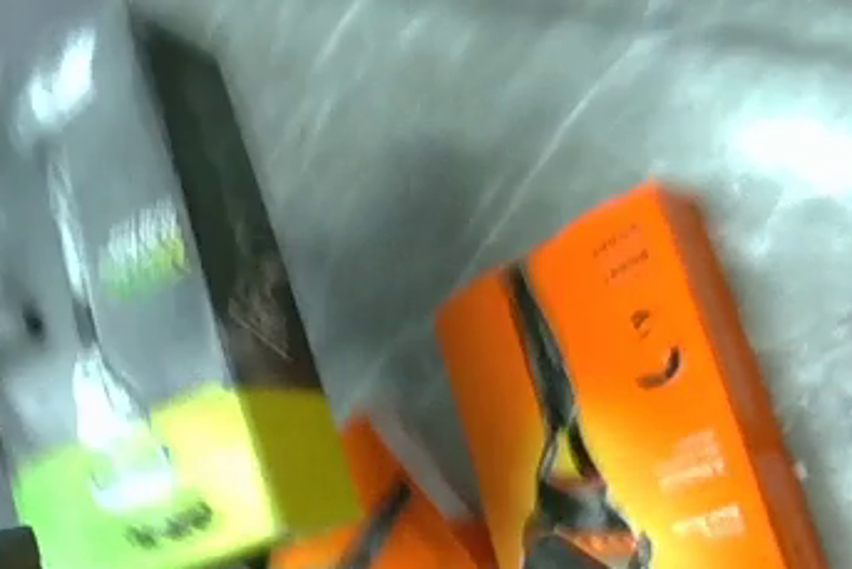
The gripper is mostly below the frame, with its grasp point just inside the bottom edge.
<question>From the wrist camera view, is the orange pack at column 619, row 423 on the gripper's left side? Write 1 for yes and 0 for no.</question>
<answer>0</answer>
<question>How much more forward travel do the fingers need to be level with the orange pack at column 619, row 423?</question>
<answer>Approximately 12.3 cm.</answer>
